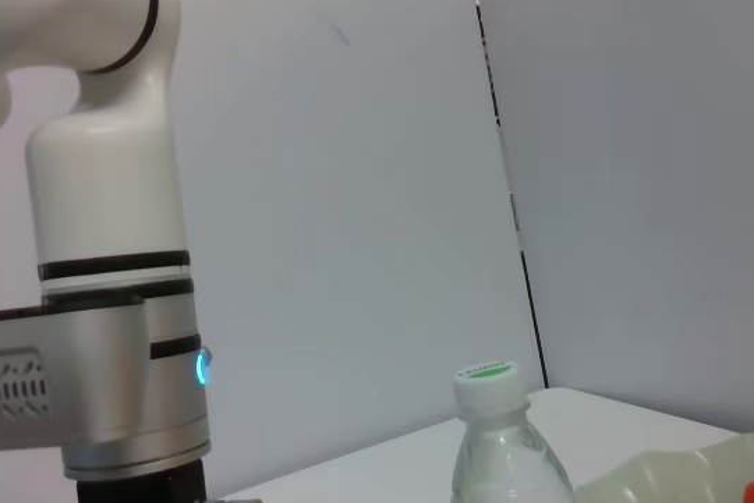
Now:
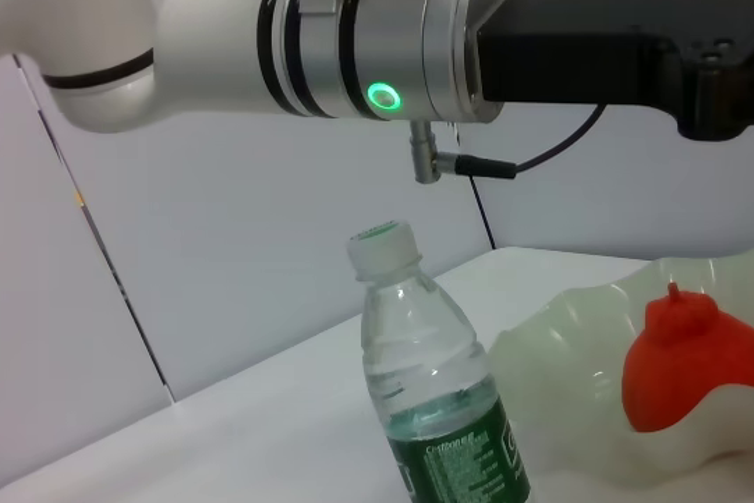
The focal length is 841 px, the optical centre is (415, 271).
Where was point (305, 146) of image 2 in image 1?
[377, 258]
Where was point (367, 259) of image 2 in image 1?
[474, 399]
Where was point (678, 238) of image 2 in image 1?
[752, 408]
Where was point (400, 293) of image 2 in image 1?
[501, 440]
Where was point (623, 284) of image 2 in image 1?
[707, 453]
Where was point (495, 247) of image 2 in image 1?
[548, 386]
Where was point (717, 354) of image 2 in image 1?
out of view
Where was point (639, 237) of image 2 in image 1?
[709, 400]
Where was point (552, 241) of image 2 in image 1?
[612, 389]
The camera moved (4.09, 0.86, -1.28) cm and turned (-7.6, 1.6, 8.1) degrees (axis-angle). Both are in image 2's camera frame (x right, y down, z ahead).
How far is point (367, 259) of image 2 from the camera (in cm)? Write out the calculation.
Match in image 1: (474, 399)
Lens distortion: small
Without the rotation = (474, 399) rotated by (7.6, -1.6, -8.1) degrees = (459, 279)
Parallax in x = 459 - 367 = 92 px
Pixels from centre = 459 - 415 = 44 px
Depth = (focal length * move right - pixels from centre * move ahead) / parallax = (841 * 4.09 - 44 * (-1.28)) / 92 = (3439.69 - (-56.32)) / 92 = 3496.01 / 92 = 38.0 cm
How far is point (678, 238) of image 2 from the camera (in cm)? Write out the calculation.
Match in image 1: (752, 408)
Lens distortion: small
Without the rotation = (752, 408) rotated by (7.6, -1.6, -8.1) degrees = (730, 249)
Parallax in x = 730 - 678 = 52 px
Pixels from centre = 730 - 415 = 315 px
Depth = (focal length * move right - pixels from centre * move ahead) / parallax = (841 * 4.09 - 315 * (-1.28)) / 52 = (3439.69 - (-403.2)) / 52 = 3842.89 / 52 = 73.9 cm
